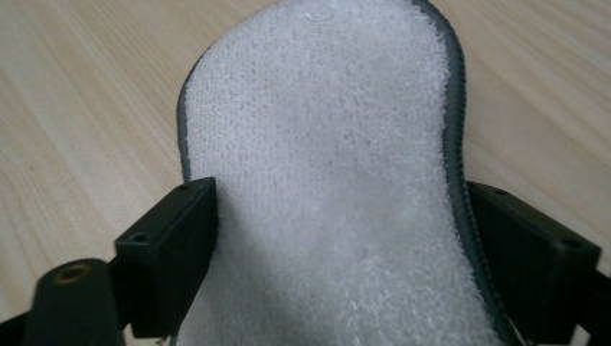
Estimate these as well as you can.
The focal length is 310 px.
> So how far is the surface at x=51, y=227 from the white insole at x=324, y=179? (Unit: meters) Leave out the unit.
0.105
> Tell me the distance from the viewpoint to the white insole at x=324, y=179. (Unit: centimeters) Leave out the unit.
9.0
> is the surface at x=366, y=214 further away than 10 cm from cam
No.
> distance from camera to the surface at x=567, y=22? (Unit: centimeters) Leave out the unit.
12.5
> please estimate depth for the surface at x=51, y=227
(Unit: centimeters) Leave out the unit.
11.5
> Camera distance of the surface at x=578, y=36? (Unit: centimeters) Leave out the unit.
12.2
